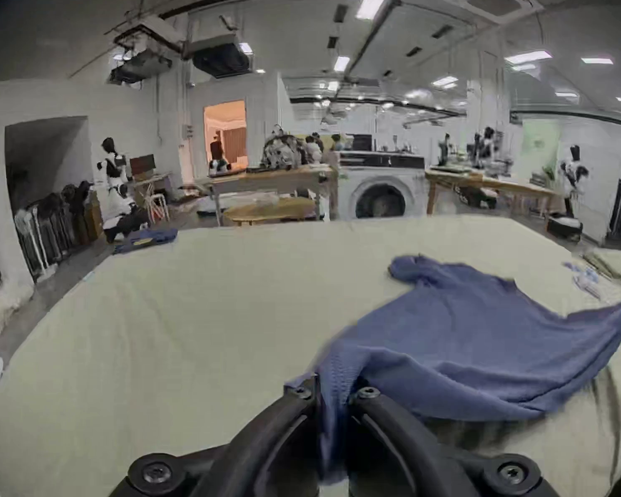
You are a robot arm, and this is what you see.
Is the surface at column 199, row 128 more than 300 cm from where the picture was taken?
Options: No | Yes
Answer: Yes
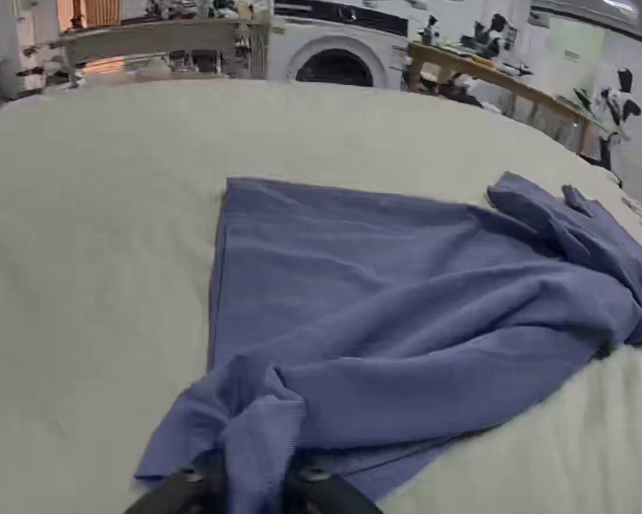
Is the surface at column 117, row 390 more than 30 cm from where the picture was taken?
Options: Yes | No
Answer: No
